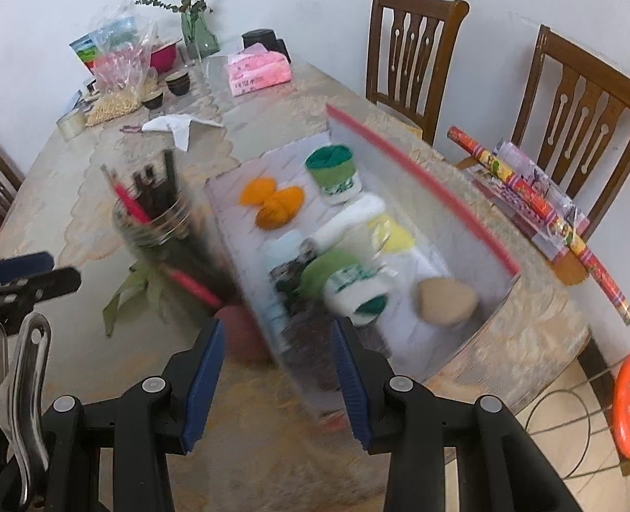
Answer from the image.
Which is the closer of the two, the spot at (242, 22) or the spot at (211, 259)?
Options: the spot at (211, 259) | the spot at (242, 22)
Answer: the spot at (211, 259)
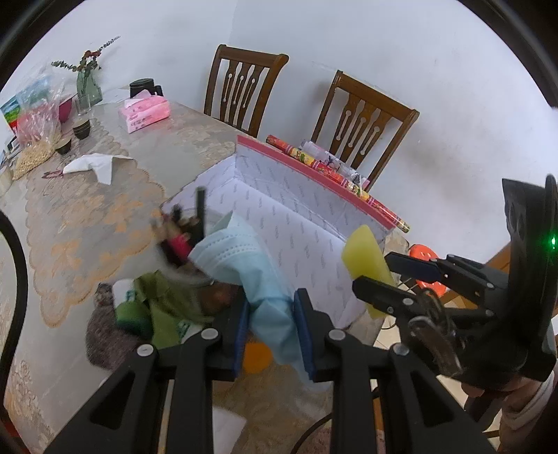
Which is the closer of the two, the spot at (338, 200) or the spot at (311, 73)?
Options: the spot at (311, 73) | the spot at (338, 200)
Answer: the spot at (338, 200)
